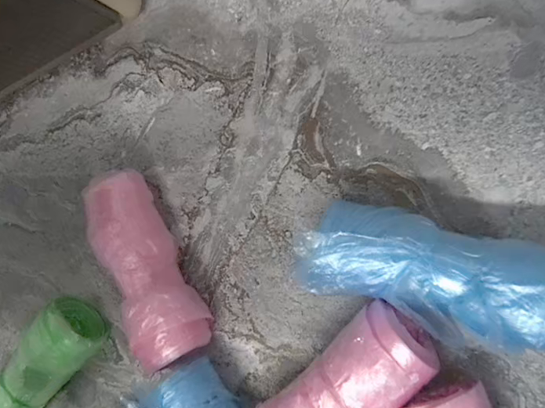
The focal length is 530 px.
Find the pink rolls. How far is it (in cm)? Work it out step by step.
Location: (143, 274)
Endpoints: (100, 179), (182, 357)
Size in pixels = √((182 − 100)² + (357 − 179)²) = 196 px
Real size ≈ 10.0 cm
Distance from the camera = focal length × real size / size in pixels = 530 × 10.0 / 196 = 27.0 cm
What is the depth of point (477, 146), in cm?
23.1
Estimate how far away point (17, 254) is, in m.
0.370
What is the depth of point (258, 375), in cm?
28.2
